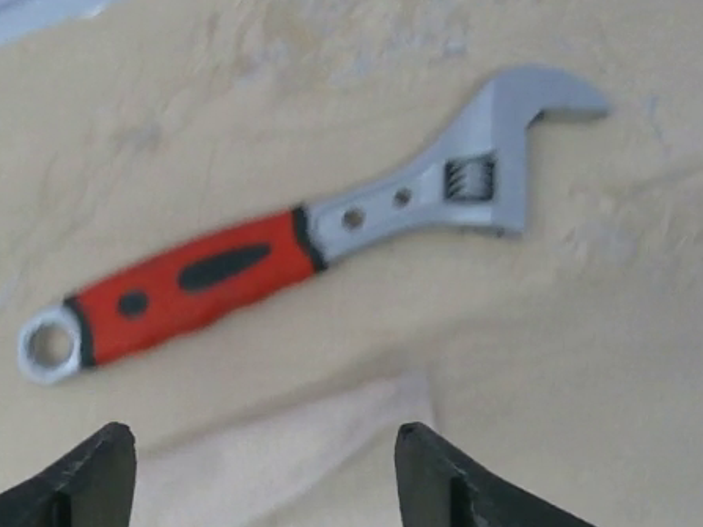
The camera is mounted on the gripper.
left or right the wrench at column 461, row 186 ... right
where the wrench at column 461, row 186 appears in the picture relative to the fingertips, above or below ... above
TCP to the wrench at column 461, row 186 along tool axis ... 6 inches
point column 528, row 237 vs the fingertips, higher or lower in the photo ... higher
